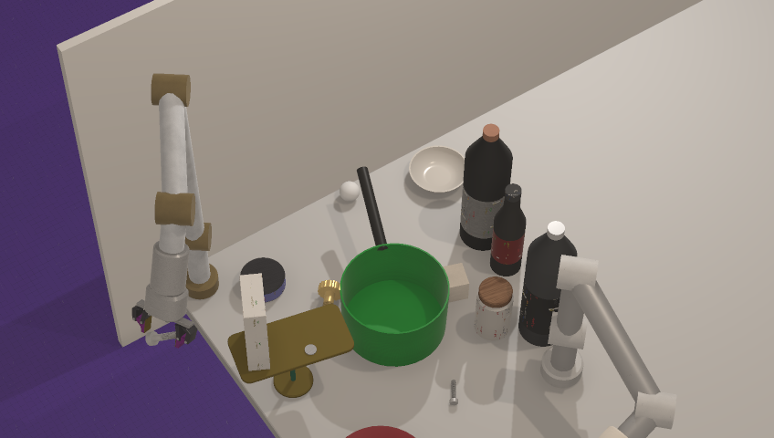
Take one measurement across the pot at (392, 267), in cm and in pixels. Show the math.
Real span ≈ 18.0 cm
Edges: (349, 263), (446, 274)
Apparent span = √((446 − 349)² + (274 − 263)²) = 98 px
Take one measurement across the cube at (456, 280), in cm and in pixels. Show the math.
Real span ≈ 6.7 cm
Edges: (454, 264), (459, 300)
Apparent span = √((459 − 454)² + (300 − 264)²) = 36 px
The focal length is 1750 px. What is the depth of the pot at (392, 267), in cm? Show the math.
Distance from the camera = focal length × real span / apparent span = 1750 × 18.0 / 98 = 321.4 cm
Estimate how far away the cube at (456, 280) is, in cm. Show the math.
Distance from the camera = focal length × real span / apparent span = 1750 × 6.7 / 36 = 325.7 cm
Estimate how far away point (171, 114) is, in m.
2.786
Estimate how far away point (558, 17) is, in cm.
406.2
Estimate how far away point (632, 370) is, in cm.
289.0
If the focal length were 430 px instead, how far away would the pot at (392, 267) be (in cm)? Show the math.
Distance from the camera = focal length × real span / apparent span = 430 × 18.0 / 98 = 79.0 cm
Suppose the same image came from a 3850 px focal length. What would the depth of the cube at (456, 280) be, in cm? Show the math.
Distance from the camera = focal length × real span / apparent span = 3850 × 6.7 / 36 = 716.5 cm
